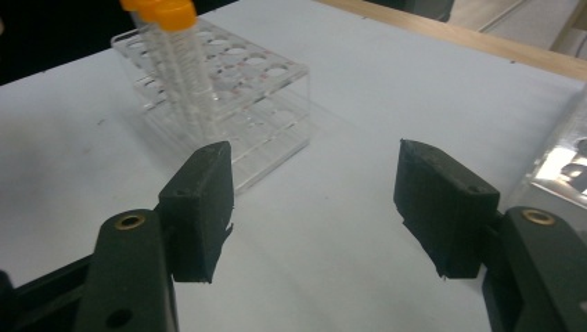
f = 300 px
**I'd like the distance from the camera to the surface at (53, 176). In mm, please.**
246 mm

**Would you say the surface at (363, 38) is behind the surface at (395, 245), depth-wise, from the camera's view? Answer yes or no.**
Yes

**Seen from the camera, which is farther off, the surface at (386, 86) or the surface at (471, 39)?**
The surface at (471, 39)

